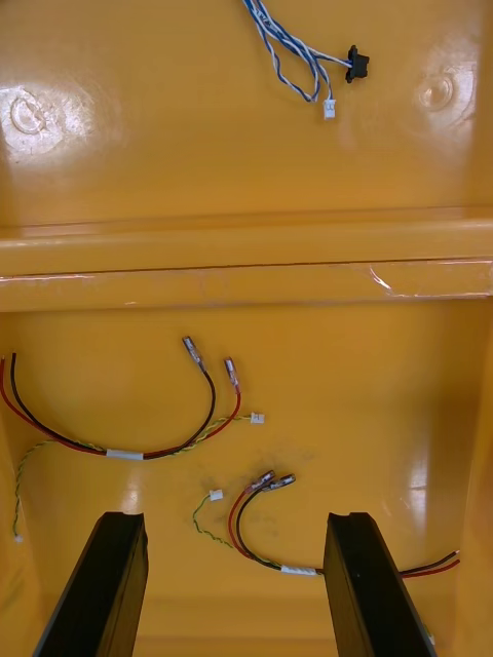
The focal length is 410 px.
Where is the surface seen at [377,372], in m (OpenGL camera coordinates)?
(0.083, -0.026, -0.239)

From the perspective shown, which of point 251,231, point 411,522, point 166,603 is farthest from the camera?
point 166,603

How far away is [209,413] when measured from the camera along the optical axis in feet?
0.82

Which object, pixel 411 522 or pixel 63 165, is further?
pixel 411 522

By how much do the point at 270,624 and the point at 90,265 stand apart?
291 mm

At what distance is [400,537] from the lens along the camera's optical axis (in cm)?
27.1

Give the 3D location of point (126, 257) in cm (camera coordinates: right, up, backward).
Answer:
(-4.5, 2.9, -16.4)

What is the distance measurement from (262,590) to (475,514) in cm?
15.4

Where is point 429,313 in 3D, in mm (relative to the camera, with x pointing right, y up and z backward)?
(109, 8, -229)

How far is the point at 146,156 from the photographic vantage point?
0.21 meters

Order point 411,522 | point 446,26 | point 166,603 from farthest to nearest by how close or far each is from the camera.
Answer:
point 166,603 > point 411,522 > point 446,26

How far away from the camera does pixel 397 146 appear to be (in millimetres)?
205

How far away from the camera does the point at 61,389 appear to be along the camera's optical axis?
0.25m

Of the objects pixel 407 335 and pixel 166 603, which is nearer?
pixel 407 335

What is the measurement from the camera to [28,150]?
8.45 inches

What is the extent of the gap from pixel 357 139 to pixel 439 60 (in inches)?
1.99

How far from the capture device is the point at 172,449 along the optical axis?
0.847 feet

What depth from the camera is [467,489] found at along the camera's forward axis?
0.850 feet

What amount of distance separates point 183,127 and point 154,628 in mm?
346

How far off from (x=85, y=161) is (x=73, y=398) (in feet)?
0.46

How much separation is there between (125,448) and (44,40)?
0.23 meters

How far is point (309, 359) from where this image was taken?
239 mm
